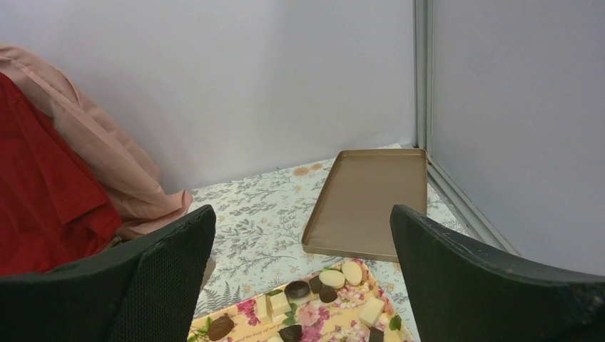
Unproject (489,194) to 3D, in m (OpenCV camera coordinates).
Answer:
(0.320, 0.035, 0.532)

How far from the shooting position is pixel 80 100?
0.49m

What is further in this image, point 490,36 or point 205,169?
point 205,169

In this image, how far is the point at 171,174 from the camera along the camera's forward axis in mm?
765

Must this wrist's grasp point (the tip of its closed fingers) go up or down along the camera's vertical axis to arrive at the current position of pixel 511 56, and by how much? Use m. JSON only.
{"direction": "up", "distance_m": 0.179}

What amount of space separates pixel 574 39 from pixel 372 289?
0.38 metres

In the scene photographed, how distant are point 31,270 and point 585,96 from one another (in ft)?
2.89

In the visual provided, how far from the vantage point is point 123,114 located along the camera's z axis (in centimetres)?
67.3

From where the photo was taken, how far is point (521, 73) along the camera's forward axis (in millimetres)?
404

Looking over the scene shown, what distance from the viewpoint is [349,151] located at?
0.75 metres

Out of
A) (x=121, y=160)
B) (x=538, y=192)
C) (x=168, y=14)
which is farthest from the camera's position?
(x=168, y=14)

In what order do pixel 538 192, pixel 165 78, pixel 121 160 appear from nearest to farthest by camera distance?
pixel 538 192
pixel 121 160
pixel 165 78

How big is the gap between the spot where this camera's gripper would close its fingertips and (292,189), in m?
0.55

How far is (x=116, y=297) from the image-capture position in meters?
0.07

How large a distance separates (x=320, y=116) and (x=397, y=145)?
0.690ft

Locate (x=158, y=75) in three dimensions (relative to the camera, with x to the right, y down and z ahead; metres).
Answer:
(-0.307, -0.207, 0.637)

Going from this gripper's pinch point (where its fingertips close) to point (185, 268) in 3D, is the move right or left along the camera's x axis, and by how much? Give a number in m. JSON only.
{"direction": "left", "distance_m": 0.043}

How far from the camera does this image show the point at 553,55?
1.149ft

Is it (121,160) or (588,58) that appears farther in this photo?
(121,160)

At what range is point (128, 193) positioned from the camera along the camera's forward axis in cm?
58.6

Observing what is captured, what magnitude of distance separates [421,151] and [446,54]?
0.21 meters

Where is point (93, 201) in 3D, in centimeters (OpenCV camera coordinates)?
(-33.2, 4.3, 47.9)

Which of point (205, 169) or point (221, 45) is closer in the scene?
point (221, 45)

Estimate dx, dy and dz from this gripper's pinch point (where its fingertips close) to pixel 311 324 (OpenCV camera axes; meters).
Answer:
(0.009, 0.184, 0.263)

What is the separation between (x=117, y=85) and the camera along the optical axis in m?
0.64

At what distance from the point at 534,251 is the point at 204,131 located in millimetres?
663

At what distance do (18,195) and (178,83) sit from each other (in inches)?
13.43
